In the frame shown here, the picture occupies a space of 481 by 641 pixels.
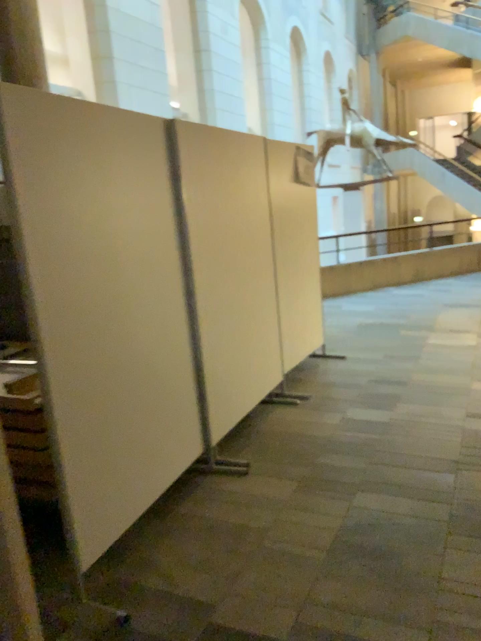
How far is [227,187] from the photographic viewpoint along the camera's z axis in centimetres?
333

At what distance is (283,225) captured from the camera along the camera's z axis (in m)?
4.28

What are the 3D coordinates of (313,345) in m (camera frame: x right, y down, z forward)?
(0.65, 0.25, 4.92)

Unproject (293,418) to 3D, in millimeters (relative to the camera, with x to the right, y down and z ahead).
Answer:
(359, 692, 3752)

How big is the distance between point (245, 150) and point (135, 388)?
1.90m

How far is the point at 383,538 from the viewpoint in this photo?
2355 mm

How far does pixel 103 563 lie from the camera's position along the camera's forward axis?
2336mm

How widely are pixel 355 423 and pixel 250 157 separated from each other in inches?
75.7

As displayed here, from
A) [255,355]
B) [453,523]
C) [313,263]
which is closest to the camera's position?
[453,523]

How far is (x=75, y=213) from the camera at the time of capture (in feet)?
6.80

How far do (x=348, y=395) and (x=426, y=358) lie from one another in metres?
1.06

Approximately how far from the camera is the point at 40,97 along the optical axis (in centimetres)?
192

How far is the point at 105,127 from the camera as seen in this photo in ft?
7.39

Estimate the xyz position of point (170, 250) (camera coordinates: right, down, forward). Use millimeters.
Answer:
(-363, -349, 2758)

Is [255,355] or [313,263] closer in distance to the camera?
[255,355]

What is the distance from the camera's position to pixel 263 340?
3.88m

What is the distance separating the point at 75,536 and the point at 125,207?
4.48 ft

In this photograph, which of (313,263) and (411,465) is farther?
(313,263)

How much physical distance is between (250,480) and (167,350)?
0.87 m

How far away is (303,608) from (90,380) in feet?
3.87

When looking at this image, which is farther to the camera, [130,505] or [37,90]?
[130,505]

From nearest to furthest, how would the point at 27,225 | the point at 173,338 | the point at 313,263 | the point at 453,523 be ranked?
the point at 27,225 → the point at 453,523 → the point at 173,338 → the point at 313,263

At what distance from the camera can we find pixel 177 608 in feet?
6.70
